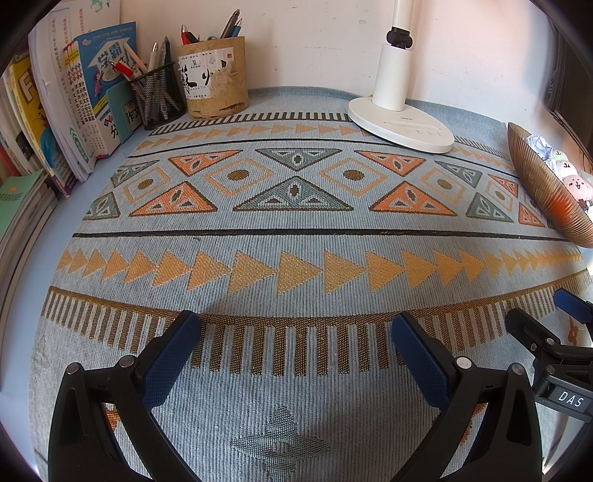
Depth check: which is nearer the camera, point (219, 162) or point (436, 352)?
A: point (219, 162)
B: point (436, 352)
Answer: B
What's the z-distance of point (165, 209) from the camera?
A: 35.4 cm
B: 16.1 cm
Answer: B
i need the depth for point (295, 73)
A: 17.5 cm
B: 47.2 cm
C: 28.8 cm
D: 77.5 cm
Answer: C
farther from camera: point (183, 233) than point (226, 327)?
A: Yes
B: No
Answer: A
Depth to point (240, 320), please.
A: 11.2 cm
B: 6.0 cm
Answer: A
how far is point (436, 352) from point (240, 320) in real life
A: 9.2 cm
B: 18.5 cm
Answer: A
